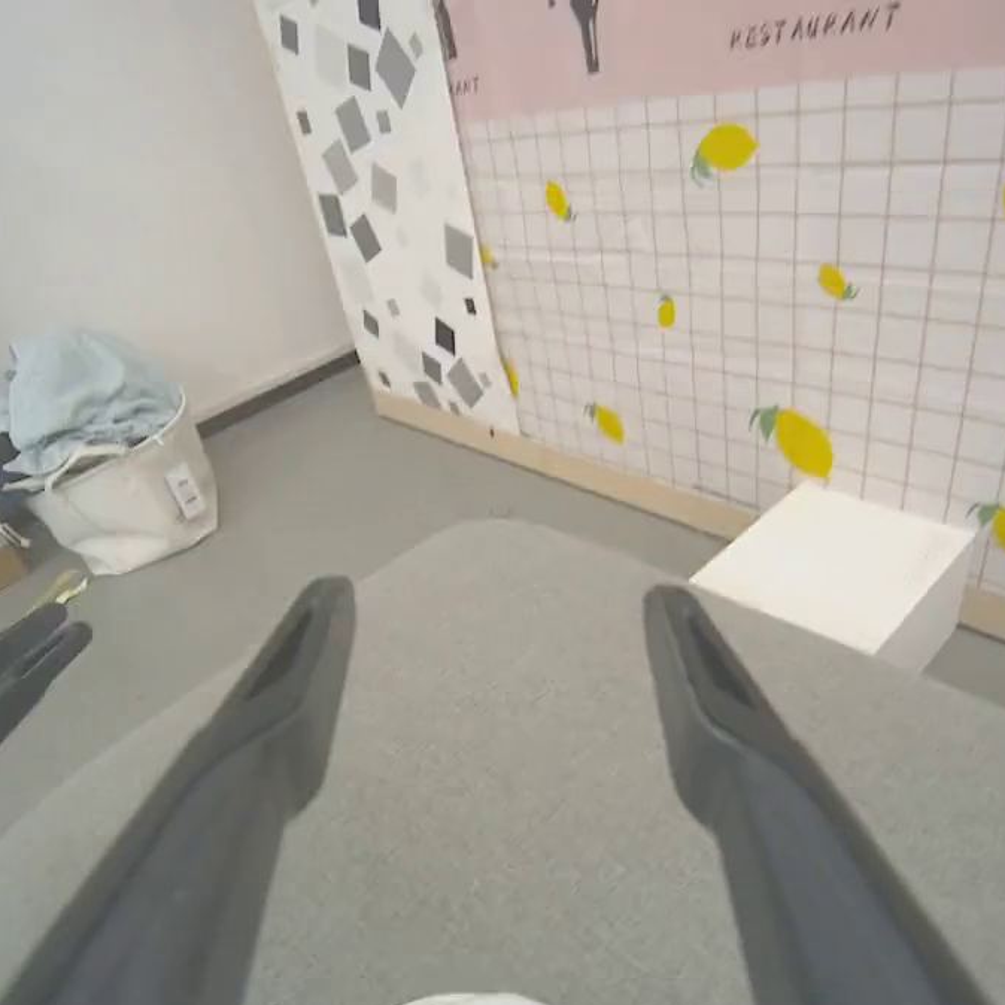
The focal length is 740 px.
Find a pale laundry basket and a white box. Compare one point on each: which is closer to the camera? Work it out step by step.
Pale laundry basket: at (125, 512), depth ≈ 136.2 cm
White box: at (849, 568), depth ≈ 78.1 cm
Depths: 78.1 < 136.2
Answer: white box
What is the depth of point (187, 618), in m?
1.248
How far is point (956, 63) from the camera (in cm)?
59.4
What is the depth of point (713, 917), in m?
0.316
